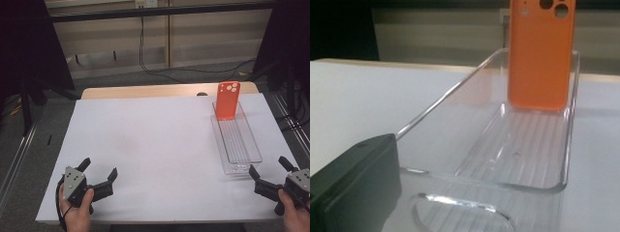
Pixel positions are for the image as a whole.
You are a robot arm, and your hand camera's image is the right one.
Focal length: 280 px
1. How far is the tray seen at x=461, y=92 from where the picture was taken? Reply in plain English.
The tray seen at x=461, y=92 appears at a camera distance of 246 mm.
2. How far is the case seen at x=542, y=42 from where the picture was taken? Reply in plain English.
The case seen at x=542, y=42 appears at a camera distance of 329 mm.
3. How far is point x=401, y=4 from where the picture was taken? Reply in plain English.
Point x=401, y=4 appears at a camera distance of 1298 mm.
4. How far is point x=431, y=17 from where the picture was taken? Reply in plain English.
Point x=431, y=17 appears at a camera distance of 1646 mm.
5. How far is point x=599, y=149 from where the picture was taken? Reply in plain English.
Point x=599, y=149 appears at a camera distance of 259 mm.
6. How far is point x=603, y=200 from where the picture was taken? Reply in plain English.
Point x=603, y=200 appears at a camera distance of 200 mm.
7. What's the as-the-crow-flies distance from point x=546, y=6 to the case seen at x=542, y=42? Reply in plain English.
The distance separating point x=546, y=6 and the case seen at x=542, y=42 is roughly 41 mm.
